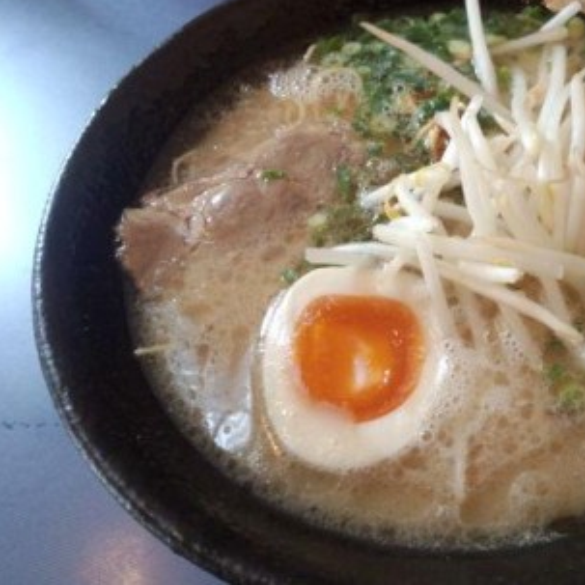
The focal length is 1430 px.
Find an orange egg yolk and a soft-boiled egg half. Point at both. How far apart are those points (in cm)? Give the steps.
Orange egg yolk: pixel (358, 352), depth: about 37.3 cm
Soft-boiled egg half: pixel (350, 365), depth: about 37.1 cm
Gap in the image plane: about 0.4 cm
Depth gap = 37.3 - 37.1 = 0.2 cm
Total distance = sqrt(gap in the image plane^2 + depth gap^2) = sqrt(0.4^2 + 0.2^2) = 0.4 cm
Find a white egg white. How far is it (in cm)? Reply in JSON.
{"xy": [325, 419], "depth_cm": 36.6}
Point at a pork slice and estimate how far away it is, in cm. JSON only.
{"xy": [234, 203], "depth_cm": 40.5}
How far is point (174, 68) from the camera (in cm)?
41.6
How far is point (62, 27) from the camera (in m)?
0.53
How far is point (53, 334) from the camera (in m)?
0.36
